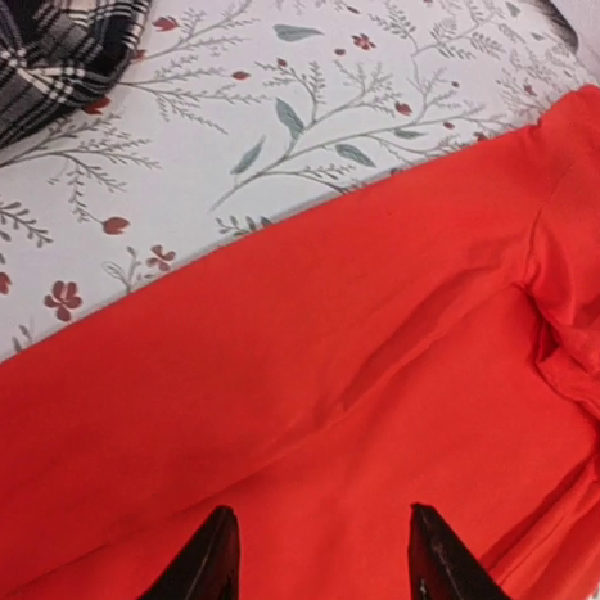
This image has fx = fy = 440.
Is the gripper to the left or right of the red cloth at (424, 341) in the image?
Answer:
left
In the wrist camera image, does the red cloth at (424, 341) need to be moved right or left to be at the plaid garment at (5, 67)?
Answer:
left
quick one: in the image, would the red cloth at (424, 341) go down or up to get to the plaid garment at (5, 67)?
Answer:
up
